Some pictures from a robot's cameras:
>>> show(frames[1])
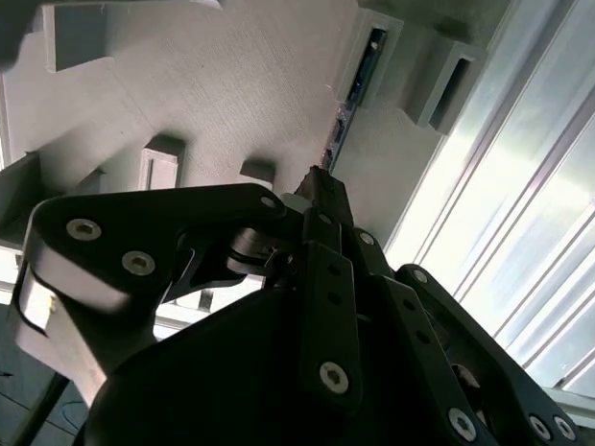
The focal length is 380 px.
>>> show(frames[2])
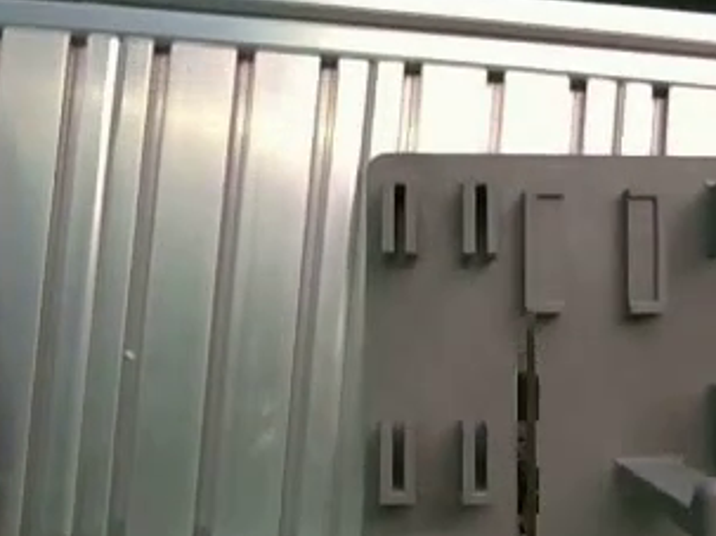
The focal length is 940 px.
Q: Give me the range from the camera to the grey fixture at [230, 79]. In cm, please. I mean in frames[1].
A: 17.4
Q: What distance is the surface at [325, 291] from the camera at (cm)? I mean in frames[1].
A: 8.8
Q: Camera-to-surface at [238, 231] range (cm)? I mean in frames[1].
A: 10.8
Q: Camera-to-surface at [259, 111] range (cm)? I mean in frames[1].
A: 18.1
